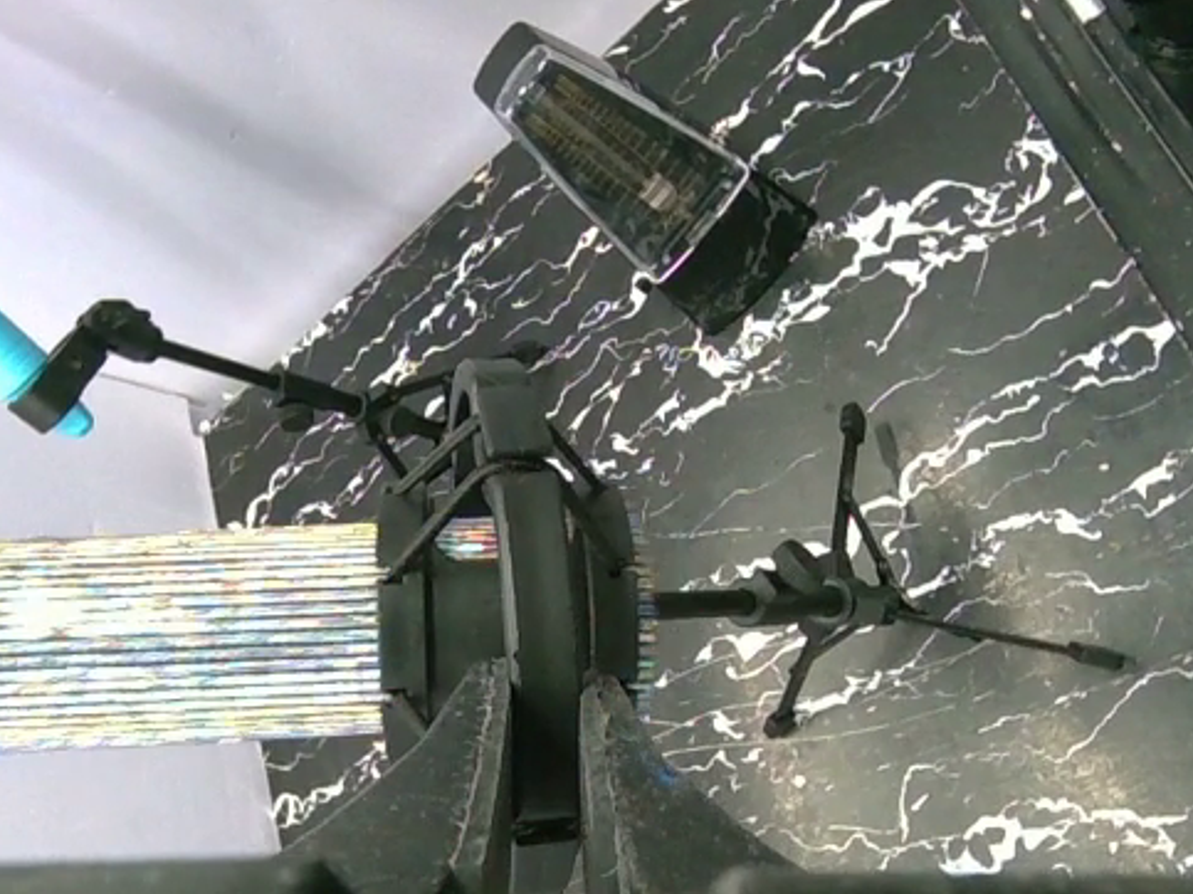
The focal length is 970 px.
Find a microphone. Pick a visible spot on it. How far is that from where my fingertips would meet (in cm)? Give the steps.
Where the fingertips would meet: at (550, 694), depth: about 14.9 cm
Microphone: at (643, 174), depth: about 49.4 cm
Forward = object depth - fingertip depth = 49.4 - 14.9 = 34.5 cm
Right of the fingertips: about 4.4 cm
Down from the fingertips: about -22.4 cm
Straight-line distance = sqrt(forward^2 + right^2 + down^2) = sqrt(34.5^2 + 4.4^2 + (-22.4)^2) = 41.4 cm
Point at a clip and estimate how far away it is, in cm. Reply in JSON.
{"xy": [510, 532], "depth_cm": 14.1}
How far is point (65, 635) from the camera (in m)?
0.150
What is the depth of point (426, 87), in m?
0.685
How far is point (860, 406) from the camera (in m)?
0.530
